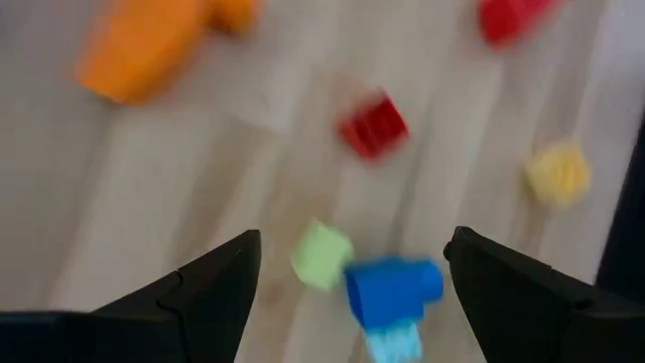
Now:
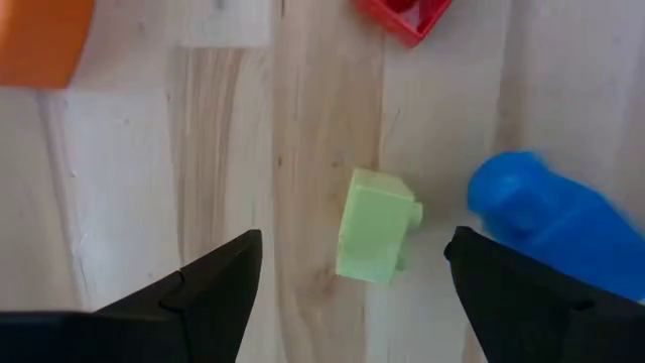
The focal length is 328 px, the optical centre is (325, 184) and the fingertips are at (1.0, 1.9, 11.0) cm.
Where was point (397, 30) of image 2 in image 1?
[359, 149]
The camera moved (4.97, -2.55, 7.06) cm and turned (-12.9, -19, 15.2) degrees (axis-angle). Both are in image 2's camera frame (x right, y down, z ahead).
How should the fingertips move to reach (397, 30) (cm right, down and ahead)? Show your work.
Match in image 1: (359, 149)
Lens distortion: small
Without the rotation = (359, 149) rotated by (12.9, 19, -15.2) degrees = (459, 39)
Parallax in x = 459 - 397 = 62 px
Pixels from centre = 459 - 325 = 134 px
Depth = (focal length * move right - pixels from centre * move ahead) / parallax = (328 * 4.97 - 134 * 7.06) / 62 = (1630.16 - 946.04) / 62 = 684.12 / 62 = 11.0 cm
Right of the camera = (x - centre x) * depth / focal length = (397 - 325) * 11.0 / 328 = 2.4 cm
Down from the camera = (y - centre y) * depth / focal length = (30 - 184) * 11.0 / 328 = -5.2 cm
From the fingertips = (right, down, depth) - fingertips = (2.4, -5.2, 11.0) - (1.0, 1.9, 11.0) = (1.4, -7.1, 0.0) cm
Between the fingers? no
